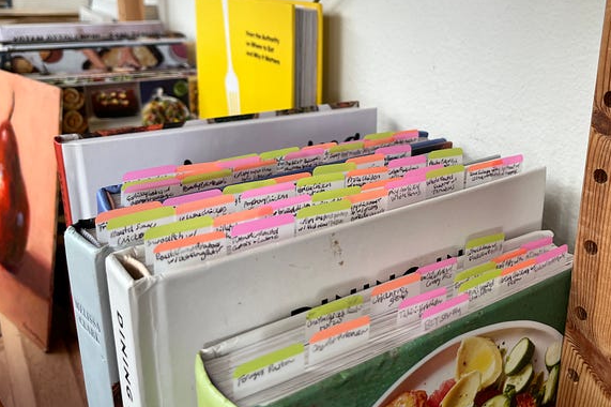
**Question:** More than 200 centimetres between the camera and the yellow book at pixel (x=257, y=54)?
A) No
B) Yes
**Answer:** A

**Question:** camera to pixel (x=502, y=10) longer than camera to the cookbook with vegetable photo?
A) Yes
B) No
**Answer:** A

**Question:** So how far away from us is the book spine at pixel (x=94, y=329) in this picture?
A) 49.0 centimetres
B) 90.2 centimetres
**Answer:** A

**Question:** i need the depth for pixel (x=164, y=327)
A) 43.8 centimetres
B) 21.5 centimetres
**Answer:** A

